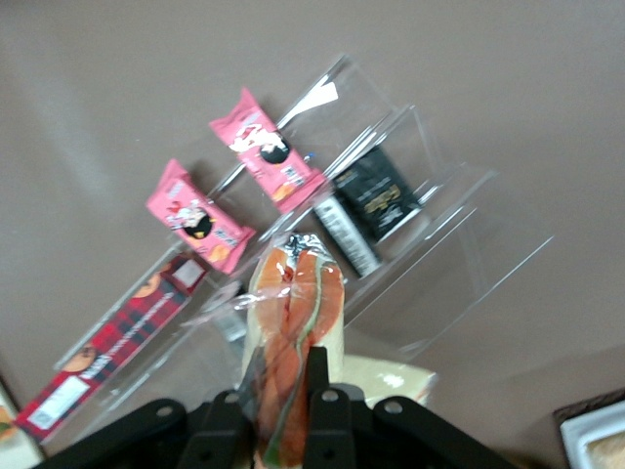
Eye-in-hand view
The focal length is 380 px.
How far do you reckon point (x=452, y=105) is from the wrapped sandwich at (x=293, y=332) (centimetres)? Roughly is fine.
They're about 37 centimetres apart.
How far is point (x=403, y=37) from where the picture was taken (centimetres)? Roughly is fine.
The camera is 41 centimetres from point (x=403, y=37).
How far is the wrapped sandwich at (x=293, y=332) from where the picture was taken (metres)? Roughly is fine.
Approximately 0.15 metres.
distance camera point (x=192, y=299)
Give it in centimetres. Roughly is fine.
47 centimetres or so.
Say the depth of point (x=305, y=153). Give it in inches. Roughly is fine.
About 17 inches.
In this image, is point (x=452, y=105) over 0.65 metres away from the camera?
No.
